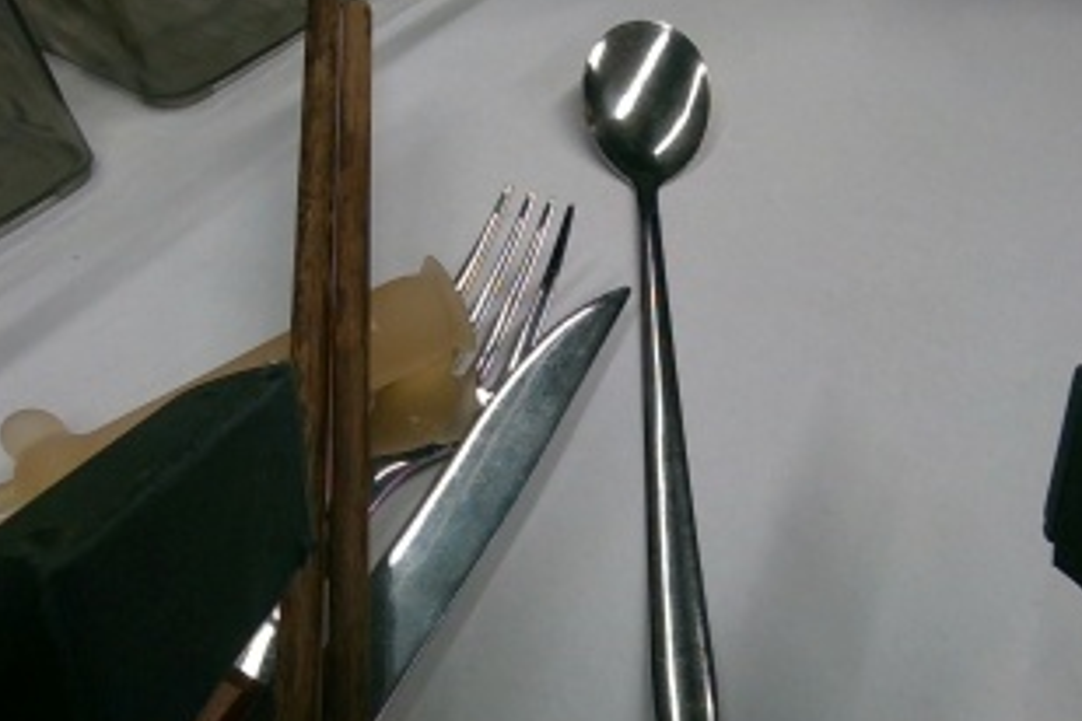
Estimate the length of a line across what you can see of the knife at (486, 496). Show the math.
Actual span ~ 1.4 cm
Endpoints: (446, 471), (509, 510)
Apparent span = sqrt((509 - 446)**2 + (510 - 471)**2) = 74 px
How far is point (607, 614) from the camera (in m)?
0.130
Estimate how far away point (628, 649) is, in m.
0.127
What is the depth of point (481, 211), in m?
0.191
